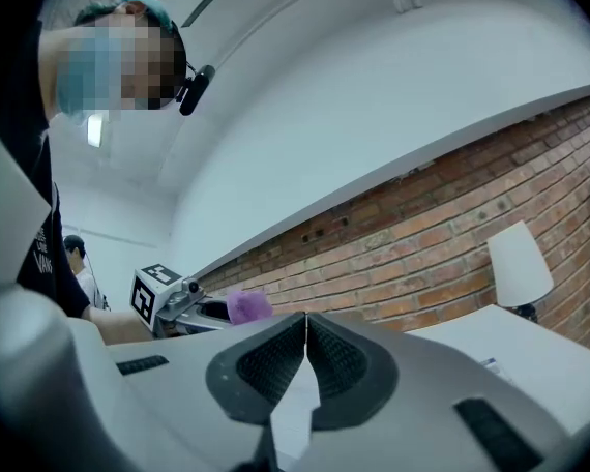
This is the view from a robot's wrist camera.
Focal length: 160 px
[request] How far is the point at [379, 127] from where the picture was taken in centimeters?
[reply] 42.1
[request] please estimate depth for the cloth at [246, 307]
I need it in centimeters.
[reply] 17.8
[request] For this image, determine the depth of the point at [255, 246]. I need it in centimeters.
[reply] 84.1
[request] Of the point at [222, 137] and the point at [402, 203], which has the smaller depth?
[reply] point at [402, 203]
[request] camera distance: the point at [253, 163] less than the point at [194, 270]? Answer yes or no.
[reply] Yes.
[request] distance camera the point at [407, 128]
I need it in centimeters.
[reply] 35.9
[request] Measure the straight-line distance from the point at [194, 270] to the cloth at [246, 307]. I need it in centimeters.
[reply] 132.1
